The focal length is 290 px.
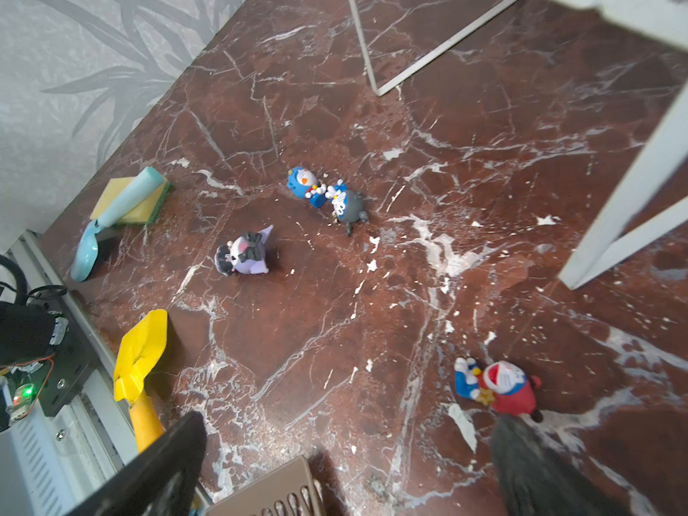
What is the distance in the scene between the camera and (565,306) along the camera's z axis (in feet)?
0.662

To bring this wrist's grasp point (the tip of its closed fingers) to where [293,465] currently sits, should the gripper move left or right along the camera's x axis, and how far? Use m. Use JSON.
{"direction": "left", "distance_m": 0.034}

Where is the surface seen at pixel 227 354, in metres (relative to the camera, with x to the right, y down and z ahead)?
(-0.113, 0.087, 0.281)

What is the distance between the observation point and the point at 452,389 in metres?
0.204

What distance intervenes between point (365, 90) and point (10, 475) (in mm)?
571

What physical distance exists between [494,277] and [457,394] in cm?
8.7

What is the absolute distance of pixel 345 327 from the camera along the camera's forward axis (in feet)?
0.823

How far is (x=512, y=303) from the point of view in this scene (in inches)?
8.42

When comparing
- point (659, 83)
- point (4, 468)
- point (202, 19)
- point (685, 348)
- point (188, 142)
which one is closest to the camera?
point (685, 348)

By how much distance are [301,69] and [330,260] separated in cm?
32.5

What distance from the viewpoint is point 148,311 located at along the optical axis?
13.59 inches

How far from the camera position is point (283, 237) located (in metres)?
0.319

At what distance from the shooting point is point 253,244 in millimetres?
288

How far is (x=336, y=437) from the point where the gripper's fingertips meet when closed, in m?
0.144

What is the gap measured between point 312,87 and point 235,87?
0.169 metres

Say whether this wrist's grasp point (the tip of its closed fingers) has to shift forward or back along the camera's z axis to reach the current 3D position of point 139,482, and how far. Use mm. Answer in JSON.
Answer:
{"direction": "back", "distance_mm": 28}

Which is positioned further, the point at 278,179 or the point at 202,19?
the point at 202,19

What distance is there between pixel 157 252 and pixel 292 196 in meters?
0.202

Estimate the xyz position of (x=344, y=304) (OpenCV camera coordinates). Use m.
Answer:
(0.000, 0.039, 0.261)

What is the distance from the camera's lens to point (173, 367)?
29.7 cm

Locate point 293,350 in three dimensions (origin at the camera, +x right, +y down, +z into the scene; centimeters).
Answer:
(-4.5, 7.7, 25.9)

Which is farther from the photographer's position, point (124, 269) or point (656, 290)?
point (124, 269)

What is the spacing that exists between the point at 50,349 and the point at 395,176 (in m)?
0.450

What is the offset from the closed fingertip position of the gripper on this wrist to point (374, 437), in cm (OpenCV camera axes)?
(2.3, 7.0, 11.5)

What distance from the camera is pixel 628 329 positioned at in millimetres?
185

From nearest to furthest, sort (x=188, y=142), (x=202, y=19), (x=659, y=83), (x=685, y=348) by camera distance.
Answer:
(x=685, y=348) → (x=659, y=83) → (x=188, y=142) → (x=202, y=19)
